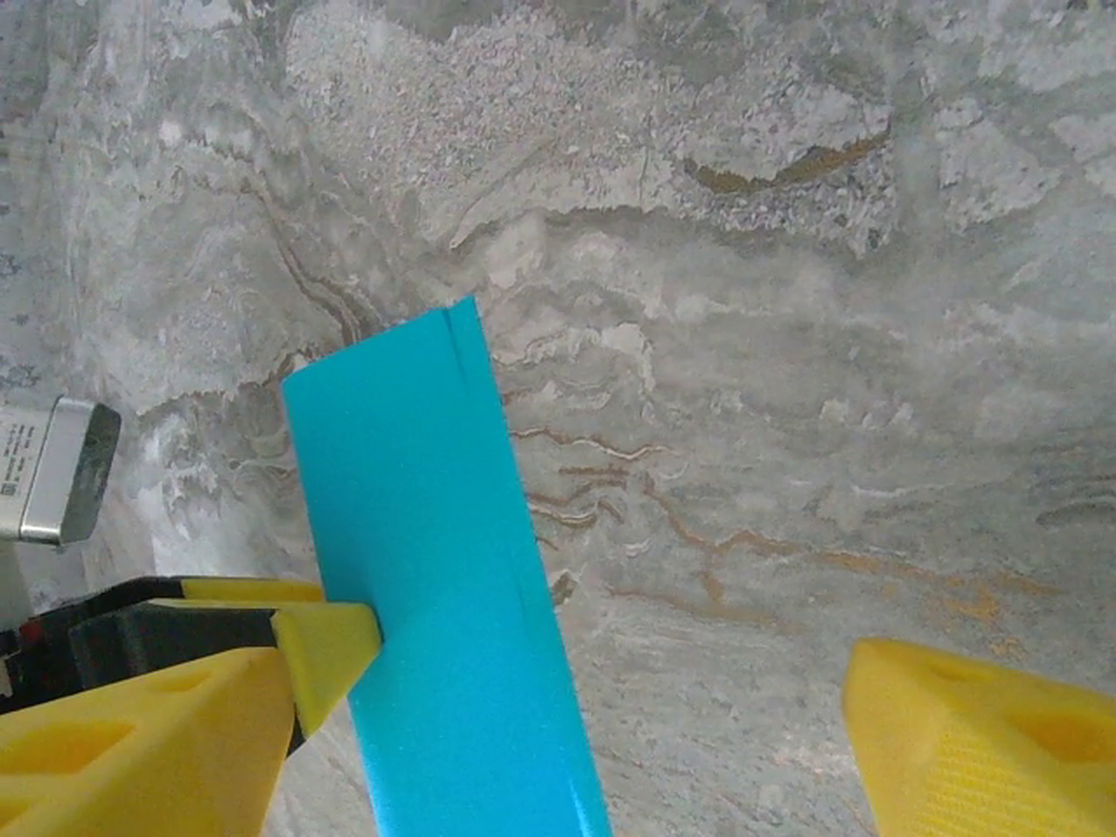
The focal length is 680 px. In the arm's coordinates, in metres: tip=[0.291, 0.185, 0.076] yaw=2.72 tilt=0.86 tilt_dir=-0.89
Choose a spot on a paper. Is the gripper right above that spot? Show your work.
Paper: pixel (436, 576)
Going straight down, the gripper lands at: (786, 574)
Error right in the picture ~ -0.109 m
Error up in the picture ~ -0.021 m
Picture right, in the arm's axes = (cos(yaw), sin(yaw)) = (cos(2.72), sin(2.72)) = (-0.912, 0.409)
Picture up, in the arm's axes = (-sin(yaw), cos(yaw)) = (-0.409, -0.912)
Move = error right * picture right + error up * picture up = -0.109 * (-0.912, 0.409) + (-0.021) * (-0.409, -0.912) = (0.108, -0.025) m
Goal = tip + move = (0.291, 0.185) + (0.108, -0.025) = (0.399, 0.160) m
Length of the move = sqrt(0.108**2 + (-0.025)**2) = 0.111 m
Lined up (within 0.02 m)? 0.111 >= 0.02, so no
